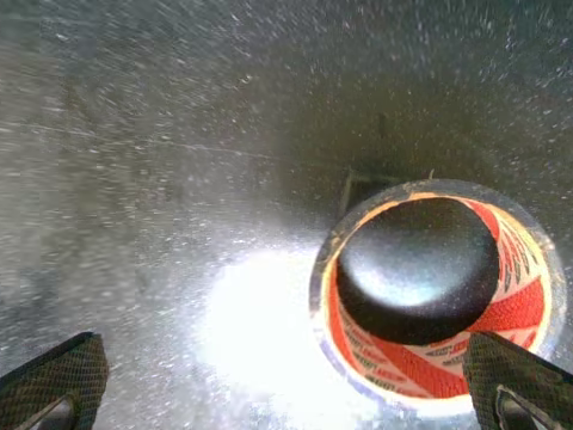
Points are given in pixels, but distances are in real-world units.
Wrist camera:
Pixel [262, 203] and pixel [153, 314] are 3.8 in apart.
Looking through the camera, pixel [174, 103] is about 8.6 in away.
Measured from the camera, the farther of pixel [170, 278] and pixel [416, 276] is pixel [170, 278].
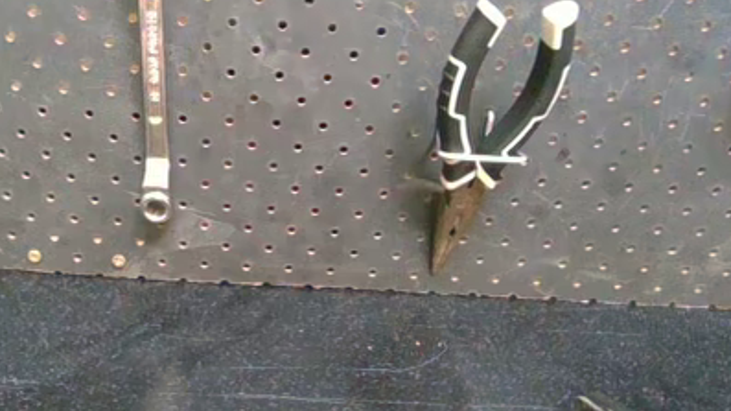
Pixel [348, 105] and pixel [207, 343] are 6.0 in apart.
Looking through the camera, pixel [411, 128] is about 13.5 in away.
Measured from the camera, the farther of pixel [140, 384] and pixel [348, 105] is pixel [348, 105].
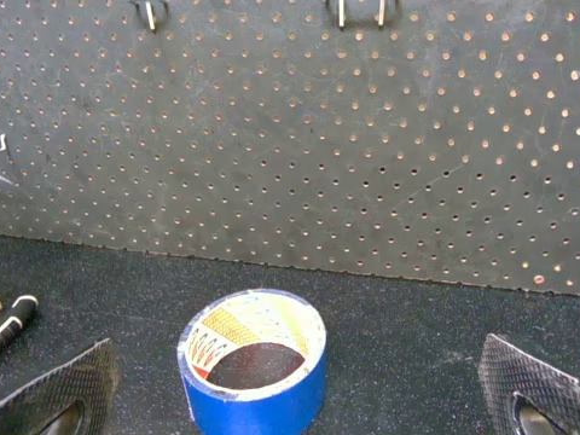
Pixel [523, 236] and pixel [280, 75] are 9.8 in apart.
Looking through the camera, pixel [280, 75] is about 12.7 in away.
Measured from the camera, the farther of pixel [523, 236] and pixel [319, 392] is pixel [523, 236].
